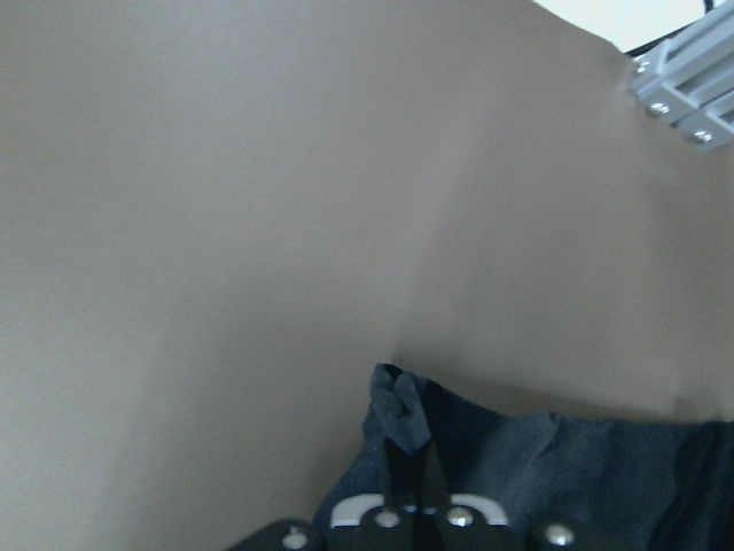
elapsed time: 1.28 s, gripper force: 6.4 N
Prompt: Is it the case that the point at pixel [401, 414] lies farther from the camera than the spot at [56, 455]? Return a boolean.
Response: False

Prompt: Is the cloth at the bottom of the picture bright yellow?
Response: No, the cloth is dark blue.

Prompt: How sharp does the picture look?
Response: Slightly soft and blurry

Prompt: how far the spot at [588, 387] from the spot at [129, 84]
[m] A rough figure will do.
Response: 0.26 m

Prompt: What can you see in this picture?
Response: A dark blue cloth lies on a plain greyish-beige surface, with dark gripper parts at the bottom edge and a grey metal-looking piece with round fasteners in the top right corner.

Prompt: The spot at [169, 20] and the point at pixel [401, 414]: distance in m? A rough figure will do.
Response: 0.21 m

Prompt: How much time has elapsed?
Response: 1.28 s

